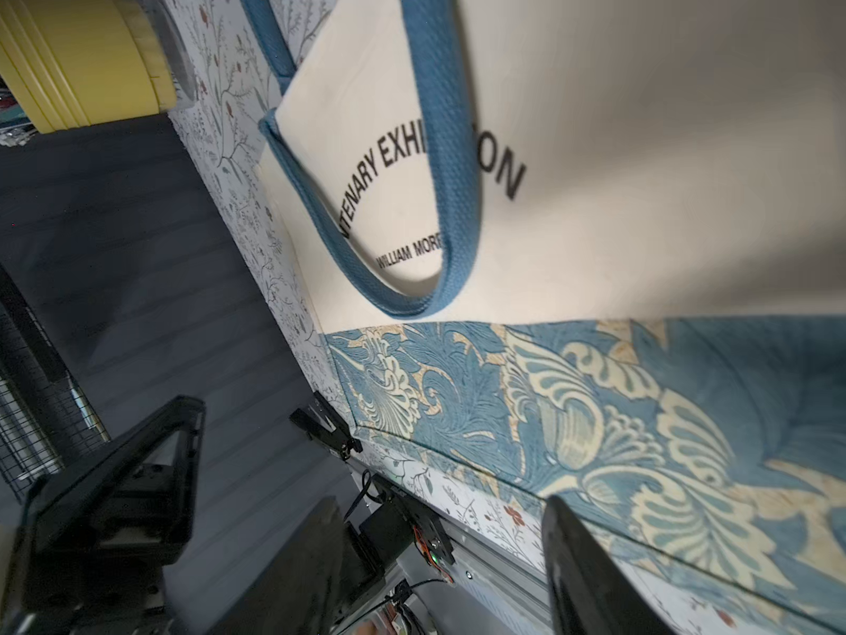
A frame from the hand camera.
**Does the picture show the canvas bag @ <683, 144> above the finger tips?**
Yes.

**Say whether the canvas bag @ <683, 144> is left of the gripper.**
No.

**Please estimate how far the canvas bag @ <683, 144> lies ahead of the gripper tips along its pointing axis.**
27 mm.

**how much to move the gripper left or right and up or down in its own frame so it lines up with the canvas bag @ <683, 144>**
54 mm to the right, 84 mm up.

